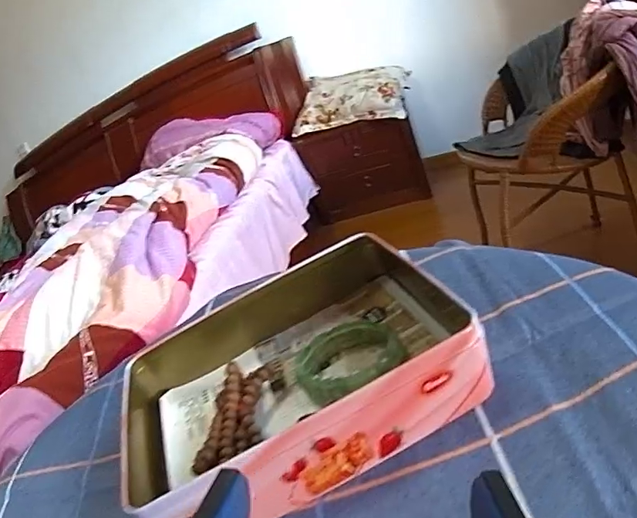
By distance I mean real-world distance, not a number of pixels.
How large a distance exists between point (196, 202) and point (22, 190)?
2040 millimetres

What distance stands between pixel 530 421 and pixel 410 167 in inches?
76.69

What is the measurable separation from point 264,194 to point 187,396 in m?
1.343

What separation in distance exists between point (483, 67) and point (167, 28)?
5.317 feet

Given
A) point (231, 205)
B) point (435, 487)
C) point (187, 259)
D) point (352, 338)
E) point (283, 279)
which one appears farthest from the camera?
point (231, 205)

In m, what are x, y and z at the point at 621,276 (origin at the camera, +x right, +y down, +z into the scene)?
(0.190, 0.002, 0.255)

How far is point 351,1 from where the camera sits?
82.74 inches

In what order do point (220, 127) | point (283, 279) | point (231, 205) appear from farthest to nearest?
point (220, 127) > point (231, 205) > point (283, 279)

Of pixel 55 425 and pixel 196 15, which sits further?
pixel 196 15

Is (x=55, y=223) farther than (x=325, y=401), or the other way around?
(x=55, y=223)

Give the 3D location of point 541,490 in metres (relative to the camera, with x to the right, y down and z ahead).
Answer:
(0.094, 0.093, 0.164)

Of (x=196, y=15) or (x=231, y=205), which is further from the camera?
(x=196, y=15)

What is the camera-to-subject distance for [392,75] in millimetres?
2061

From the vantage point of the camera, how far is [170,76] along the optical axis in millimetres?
2245

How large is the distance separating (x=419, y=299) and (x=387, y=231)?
1679mm

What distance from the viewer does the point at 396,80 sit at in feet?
6.705

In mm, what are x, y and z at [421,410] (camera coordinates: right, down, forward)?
(48, 70, 210)

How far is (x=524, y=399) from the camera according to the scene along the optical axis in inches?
8.34

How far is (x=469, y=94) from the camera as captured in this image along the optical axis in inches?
87.39

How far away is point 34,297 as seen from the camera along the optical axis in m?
0.862

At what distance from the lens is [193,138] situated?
199.3 centimetres

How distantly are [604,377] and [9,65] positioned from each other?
10.941ft

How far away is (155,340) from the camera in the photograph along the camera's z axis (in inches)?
30.42
